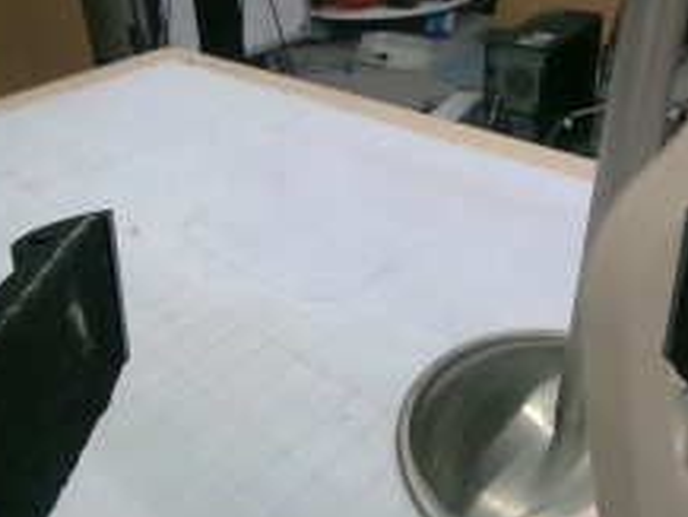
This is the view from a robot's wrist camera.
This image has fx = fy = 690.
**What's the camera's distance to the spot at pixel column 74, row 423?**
Looks like 8.4 centimeters.

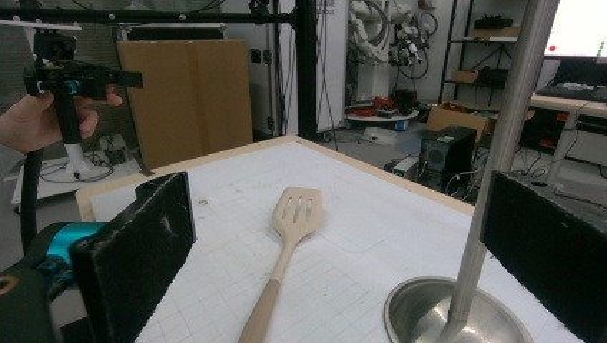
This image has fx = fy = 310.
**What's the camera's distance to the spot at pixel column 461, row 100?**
Looks like 321.7 centimeters.

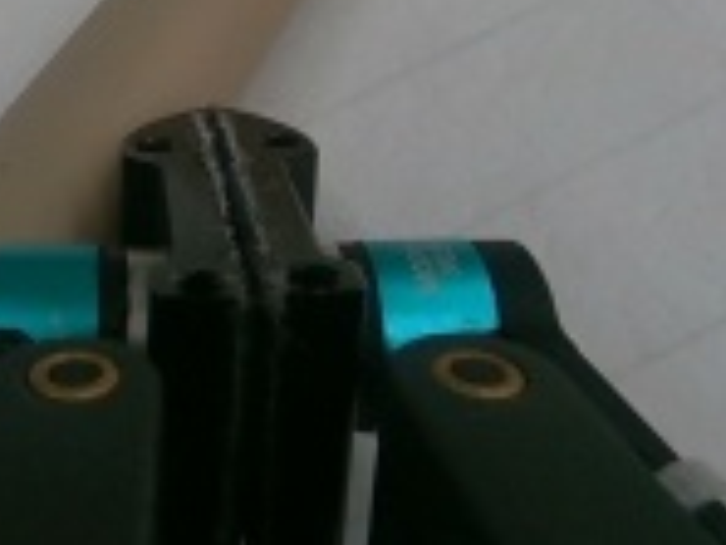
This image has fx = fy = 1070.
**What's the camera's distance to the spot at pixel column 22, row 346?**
Looks like 6.6 centimeters.

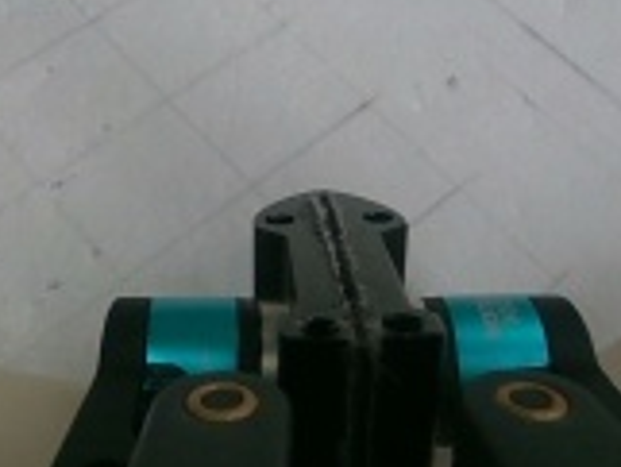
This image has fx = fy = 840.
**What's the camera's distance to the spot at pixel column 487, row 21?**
Looks like 14.3 centimeters.

